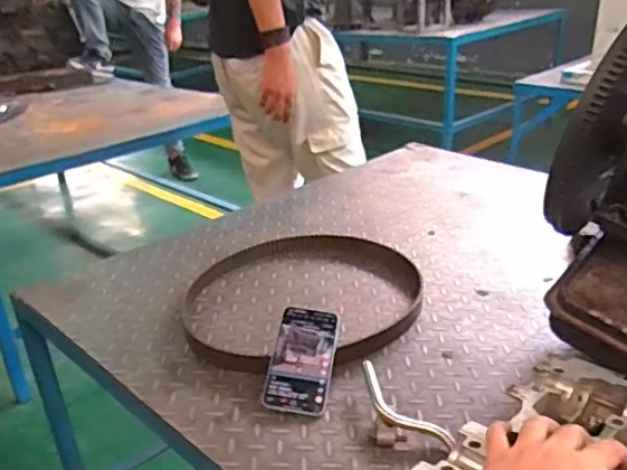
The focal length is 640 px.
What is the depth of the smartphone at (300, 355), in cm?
82.6
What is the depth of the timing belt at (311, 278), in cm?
102.6
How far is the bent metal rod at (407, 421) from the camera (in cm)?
75.9
